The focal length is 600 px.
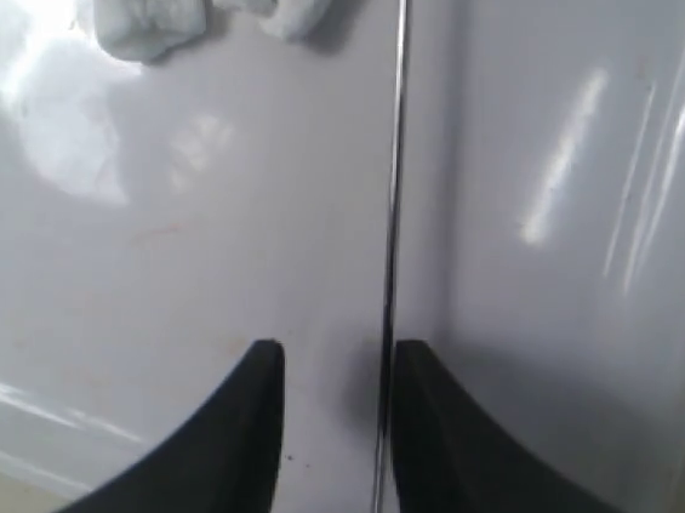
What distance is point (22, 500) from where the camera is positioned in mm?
176

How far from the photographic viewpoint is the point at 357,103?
128 millimetres

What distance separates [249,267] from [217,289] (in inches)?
0.41

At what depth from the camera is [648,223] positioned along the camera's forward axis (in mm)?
117

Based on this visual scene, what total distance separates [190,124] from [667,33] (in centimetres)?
10.1

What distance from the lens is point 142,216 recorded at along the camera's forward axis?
14.8cm

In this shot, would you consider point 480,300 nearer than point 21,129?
Yes

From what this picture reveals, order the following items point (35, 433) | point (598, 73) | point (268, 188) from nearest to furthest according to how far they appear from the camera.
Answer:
point (598, 73)
point (268, 188)
point (35, 433)

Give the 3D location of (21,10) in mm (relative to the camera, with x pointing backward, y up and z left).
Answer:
(-146, 61, 79)

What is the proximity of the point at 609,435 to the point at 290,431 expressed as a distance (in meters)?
0.071

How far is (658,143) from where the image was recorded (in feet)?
0.374

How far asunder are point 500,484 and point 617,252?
0.066m

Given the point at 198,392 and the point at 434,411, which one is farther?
the point at 198,392

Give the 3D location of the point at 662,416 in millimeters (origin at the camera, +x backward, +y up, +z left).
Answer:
(-121, -31, -63)

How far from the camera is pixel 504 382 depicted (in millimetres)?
131

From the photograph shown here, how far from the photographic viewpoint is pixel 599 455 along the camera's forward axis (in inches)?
5.03

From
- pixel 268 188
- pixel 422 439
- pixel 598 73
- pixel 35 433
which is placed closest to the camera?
pixel 422 439

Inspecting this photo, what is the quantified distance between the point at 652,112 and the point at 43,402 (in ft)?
0.540

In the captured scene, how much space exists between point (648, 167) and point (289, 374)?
3.53 inches

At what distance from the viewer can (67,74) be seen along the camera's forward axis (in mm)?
146

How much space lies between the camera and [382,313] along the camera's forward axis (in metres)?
0.136

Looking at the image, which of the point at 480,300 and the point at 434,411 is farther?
the point at 480,300

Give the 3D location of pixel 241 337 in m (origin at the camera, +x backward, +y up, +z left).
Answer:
(-0.147, -0.020, 0.024)
